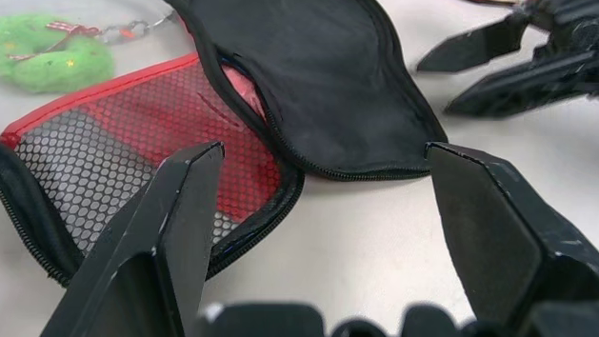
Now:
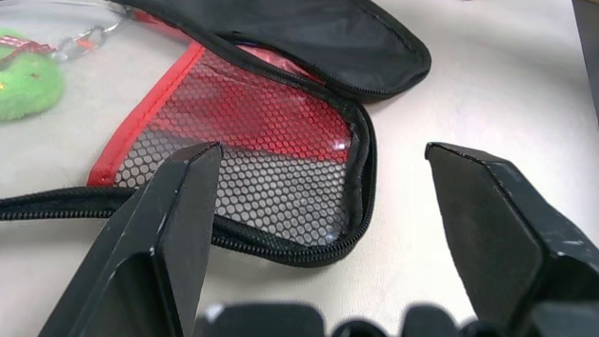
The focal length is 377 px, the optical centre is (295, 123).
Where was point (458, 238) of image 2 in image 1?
on the gripper
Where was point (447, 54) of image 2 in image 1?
hidden
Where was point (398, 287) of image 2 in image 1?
hidden
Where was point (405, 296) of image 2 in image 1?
hidden
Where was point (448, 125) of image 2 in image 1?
[544, 162]
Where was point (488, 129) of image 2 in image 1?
[585, 175]
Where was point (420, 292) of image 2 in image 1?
hidden
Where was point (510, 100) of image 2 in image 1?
out of view
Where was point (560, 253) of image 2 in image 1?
on the gripper
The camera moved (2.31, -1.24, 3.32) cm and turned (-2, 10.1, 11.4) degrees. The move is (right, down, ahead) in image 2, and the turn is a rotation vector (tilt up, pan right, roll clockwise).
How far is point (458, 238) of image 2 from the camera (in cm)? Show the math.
Same point in image 1: it moves with the camera, so can't triangulate
Depth ≈ 8.7 cm
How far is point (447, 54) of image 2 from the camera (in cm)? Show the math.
Same point in image 1: hidden, so can't triangulate
Depth ≈ 30.0 cm
